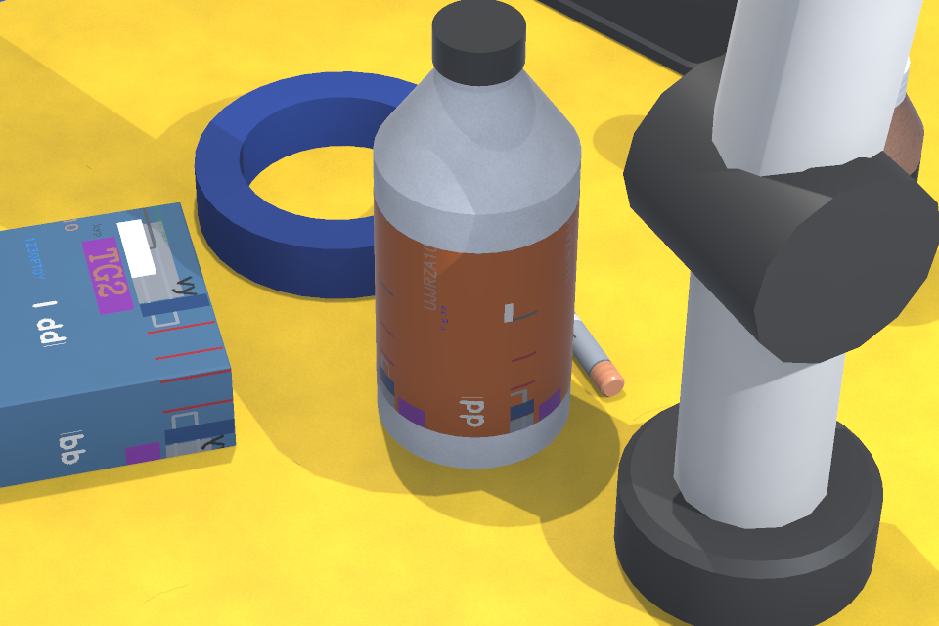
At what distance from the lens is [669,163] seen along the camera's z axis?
0.82m

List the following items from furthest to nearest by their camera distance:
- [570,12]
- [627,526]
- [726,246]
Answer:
1. [570,12]
2. [627,526]
3. [726,246]

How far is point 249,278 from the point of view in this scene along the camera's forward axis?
3.385 ft

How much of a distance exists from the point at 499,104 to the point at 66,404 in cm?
18.2

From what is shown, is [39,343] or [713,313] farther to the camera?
[39,343]

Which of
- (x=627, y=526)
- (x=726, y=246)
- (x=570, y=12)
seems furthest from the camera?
(x=570, y=12)

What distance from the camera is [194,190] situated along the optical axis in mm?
1072

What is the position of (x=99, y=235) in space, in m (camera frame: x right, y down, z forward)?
(-0.133, -0.028, 0.991)

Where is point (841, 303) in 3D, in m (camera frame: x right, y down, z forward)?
(0.110, -0.003, 0.816)

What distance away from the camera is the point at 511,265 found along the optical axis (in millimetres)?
899

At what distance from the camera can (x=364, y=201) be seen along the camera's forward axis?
3.505 ft

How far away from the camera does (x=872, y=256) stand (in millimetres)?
810

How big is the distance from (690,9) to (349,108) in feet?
0.54

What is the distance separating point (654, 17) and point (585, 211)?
123 millimetres

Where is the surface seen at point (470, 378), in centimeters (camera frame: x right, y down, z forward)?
(0.0, 2.2, 92.9)

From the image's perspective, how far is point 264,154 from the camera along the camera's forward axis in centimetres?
107.8

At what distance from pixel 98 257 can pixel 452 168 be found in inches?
6.43

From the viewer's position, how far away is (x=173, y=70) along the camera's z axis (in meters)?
1.13

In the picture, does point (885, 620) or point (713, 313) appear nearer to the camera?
point (713, 313)

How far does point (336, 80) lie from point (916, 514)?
0.974ft

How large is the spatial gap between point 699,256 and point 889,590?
16.3cm

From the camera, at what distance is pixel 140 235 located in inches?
39.02

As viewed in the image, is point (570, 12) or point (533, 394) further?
point (570, 12)
